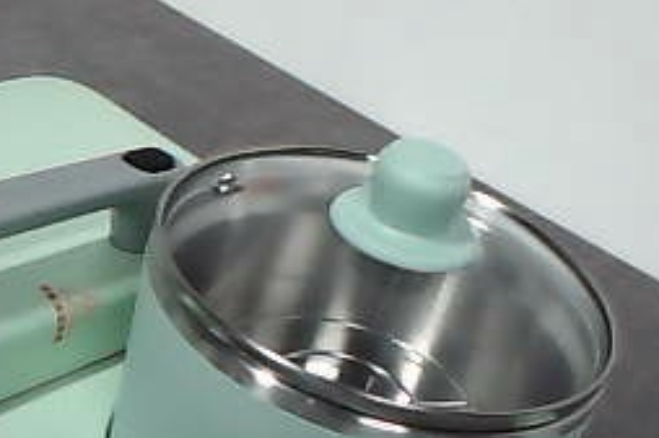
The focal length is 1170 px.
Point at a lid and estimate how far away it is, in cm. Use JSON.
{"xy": [380, 294], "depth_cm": 38.7}
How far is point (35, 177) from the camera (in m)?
0.408
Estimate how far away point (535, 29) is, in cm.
78.0
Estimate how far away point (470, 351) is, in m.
0.425
